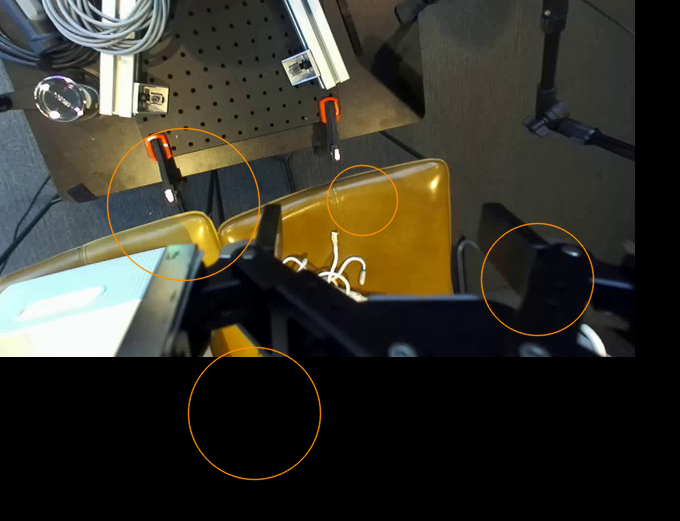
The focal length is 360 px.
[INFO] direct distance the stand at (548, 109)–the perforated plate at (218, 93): 466 millimeters
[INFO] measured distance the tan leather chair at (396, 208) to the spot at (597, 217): 1833 millimeters
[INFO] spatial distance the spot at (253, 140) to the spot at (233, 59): 124 millimeters
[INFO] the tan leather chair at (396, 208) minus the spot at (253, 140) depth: 139 millimeters
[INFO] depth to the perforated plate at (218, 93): 534 millimeters
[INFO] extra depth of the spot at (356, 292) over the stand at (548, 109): 247 millimeters
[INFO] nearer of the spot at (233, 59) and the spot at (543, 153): the spot at (233, 59)
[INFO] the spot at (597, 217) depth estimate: 1952 millimeters
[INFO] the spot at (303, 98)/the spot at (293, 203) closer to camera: the spot at (303, 98)
